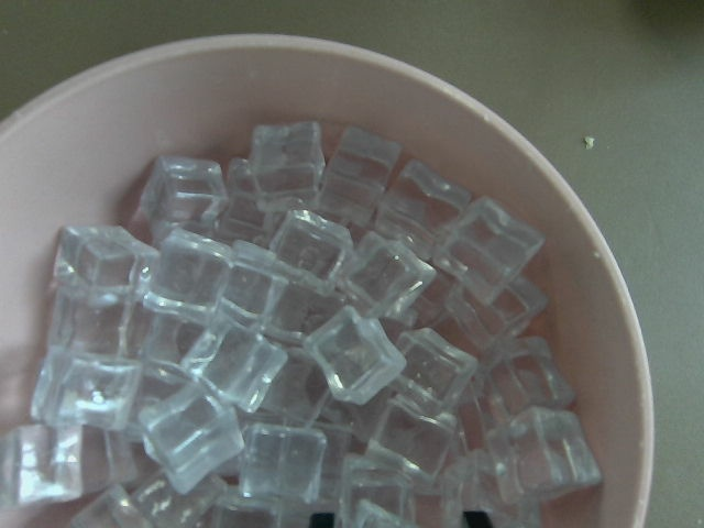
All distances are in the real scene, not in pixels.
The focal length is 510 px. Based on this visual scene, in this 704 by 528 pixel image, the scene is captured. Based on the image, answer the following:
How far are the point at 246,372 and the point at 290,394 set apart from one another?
0.017 meters

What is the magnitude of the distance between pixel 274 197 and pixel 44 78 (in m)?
0.138

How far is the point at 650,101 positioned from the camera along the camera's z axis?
0.249m

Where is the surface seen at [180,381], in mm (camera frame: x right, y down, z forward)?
(-55, 38, 163)

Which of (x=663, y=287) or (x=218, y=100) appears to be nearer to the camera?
(x=218, y=100)

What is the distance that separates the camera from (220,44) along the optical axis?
13.0 centimetres

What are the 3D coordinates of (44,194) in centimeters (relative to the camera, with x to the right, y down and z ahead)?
(-8.9, -2.0, 14.6)

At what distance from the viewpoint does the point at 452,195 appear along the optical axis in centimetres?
16.2

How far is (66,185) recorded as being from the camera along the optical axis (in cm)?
15.1

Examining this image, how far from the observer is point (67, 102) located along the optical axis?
12.8cm

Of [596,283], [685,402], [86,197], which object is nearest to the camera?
[596,283]

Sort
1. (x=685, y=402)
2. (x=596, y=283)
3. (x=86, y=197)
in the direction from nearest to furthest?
(x=596, y=283)
(x=86, y=197)
(x=685, y=402)

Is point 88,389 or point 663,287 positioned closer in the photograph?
point 88,389

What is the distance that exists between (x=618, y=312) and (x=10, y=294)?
0.176 metres

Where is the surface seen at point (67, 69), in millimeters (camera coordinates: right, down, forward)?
(-127, -85, 225)

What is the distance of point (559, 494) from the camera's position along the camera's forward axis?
0.477 feet

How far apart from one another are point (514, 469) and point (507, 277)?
57 millimetres

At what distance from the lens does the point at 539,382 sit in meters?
0.159

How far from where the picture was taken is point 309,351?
0.166 m

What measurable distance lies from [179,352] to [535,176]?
122 millimetres

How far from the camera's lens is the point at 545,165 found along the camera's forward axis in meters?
0.134

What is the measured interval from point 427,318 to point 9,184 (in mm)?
129

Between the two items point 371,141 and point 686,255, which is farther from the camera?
point 686,255
